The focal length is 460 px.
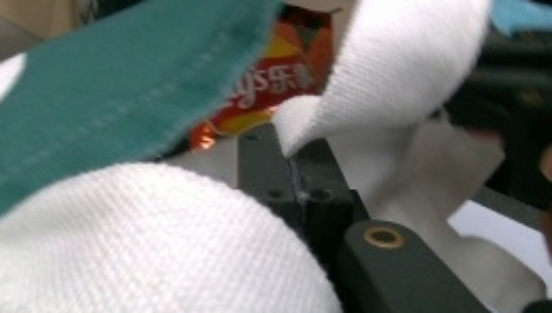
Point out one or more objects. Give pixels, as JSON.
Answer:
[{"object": "orange snack packet", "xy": [271, 77]}]

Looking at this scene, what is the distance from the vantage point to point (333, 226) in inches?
3.27

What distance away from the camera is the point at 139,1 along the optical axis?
55.62 inches

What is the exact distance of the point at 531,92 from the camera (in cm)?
15.3

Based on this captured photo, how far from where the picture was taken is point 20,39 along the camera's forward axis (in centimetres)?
187.7
